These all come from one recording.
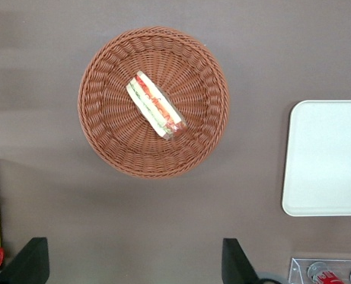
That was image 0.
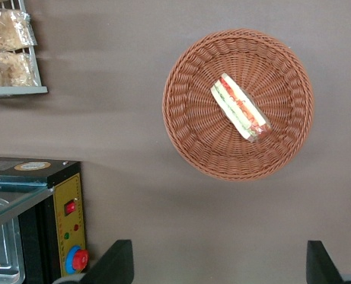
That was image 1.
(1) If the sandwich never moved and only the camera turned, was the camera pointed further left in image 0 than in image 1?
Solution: No
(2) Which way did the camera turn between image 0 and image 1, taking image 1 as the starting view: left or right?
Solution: Right
